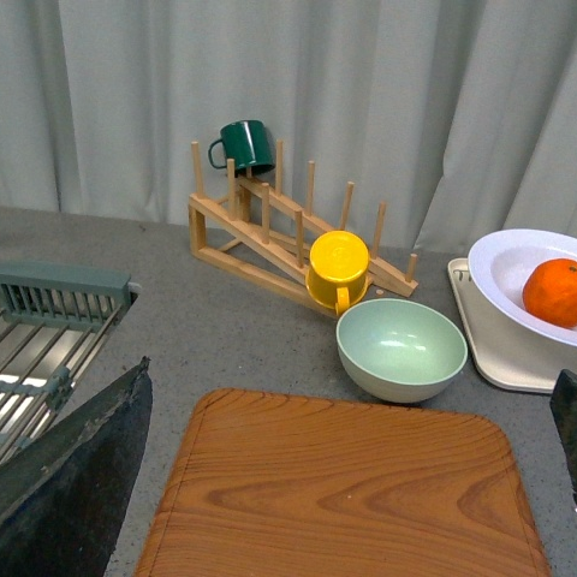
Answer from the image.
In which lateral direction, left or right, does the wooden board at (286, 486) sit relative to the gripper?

left

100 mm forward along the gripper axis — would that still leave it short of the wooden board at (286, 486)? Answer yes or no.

yes

